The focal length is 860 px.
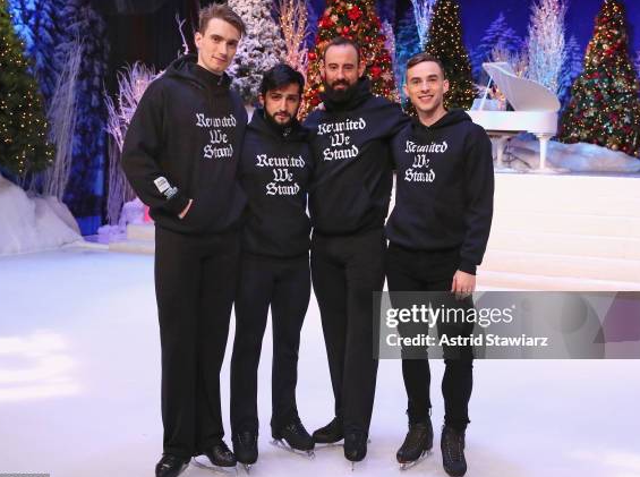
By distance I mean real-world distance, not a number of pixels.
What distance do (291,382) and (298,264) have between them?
42 centimetres

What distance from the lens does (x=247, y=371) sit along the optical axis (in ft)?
9.46

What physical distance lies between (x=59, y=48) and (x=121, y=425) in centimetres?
719

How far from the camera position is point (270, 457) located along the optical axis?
2968 millimetres

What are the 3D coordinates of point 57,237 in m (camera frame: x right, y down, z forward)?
(-2.65, -0.01, 8.61)

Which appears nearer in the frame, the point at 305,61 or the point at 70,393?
the point at 70,393

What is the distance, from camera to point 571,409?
11.9 ft

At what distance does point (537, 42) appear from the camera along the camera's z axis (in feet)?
41.6

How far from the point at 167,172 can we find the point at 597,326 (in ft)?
11.2

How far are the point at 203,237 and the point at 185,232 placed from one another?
0.20 feet

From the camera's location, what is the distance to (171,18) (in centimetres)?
1091

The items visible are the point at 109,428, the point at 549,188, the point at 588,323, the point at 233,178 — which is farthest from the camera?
the point at 549,188

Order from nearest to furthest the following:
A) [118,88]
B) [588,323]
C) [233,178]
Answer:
[233,178] < [588,323] < [118,88]

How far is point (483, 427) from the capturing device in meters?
3.37

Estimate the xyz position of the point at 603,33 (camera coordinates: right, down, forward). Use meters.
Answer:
(4.00, -2.89, 12.16)

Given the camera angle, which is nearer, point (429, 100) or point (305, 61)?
point (429, 100)

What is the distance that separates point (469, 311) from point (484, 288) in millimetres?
3659

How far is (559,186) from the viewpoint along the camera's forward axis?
797 centimetres

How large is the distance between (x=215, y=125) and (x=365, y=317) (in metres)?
0.81

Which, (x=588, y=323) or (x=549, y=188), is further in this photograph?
(x=549, y=188)

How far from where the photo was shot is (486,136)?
9.13 feet

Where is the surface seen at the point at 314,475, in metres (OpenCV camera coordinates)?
(-0.02, 0.78, 2.81)

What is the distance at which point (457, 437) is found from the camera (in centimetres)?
289
